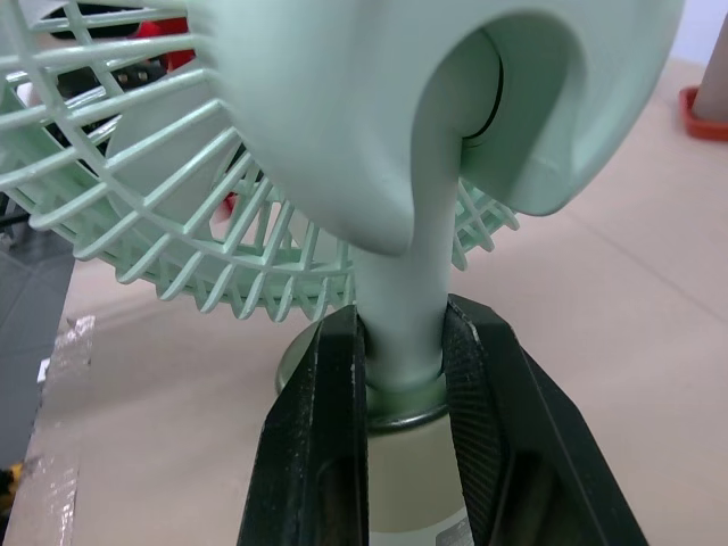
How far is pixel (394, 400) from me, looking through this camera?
91 millimeters

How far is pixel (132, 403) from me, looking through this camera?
253 millimeters

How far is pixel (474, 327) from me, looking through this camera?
75 millimeters

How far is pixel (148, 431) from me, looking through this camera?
237 millimeters

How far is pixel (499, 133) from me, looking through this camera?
62 millimeters

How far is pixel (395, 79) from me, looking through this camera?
52 millimeters

